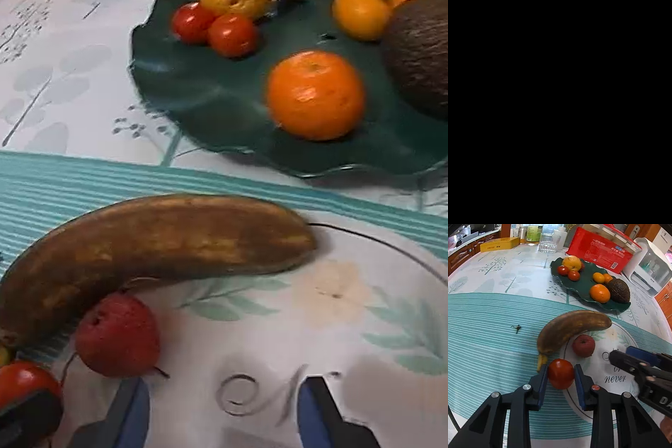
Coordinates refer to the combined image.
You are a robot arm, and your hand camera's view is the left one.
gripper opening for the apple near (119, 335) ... 34 mm
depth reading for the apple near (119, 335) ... 152 mm
